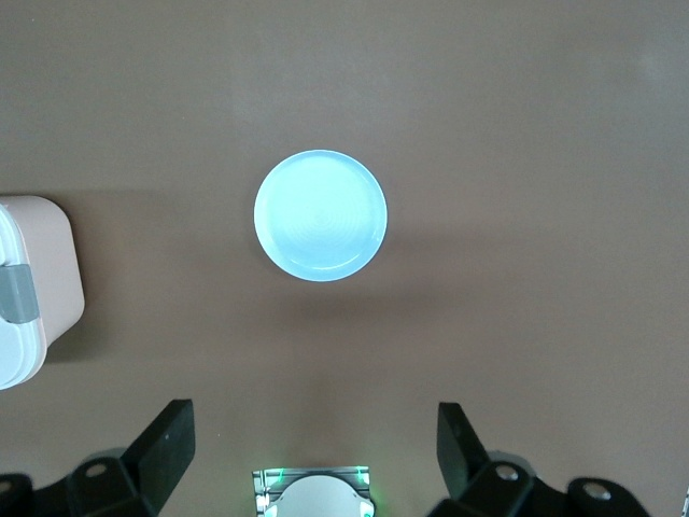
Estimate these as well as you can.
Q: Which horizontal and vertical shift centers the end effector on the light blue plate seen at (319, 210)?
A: Left: 2.5cm, up: 8.0cm
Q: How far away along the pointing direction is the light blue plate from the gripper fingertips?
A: 44.0cm
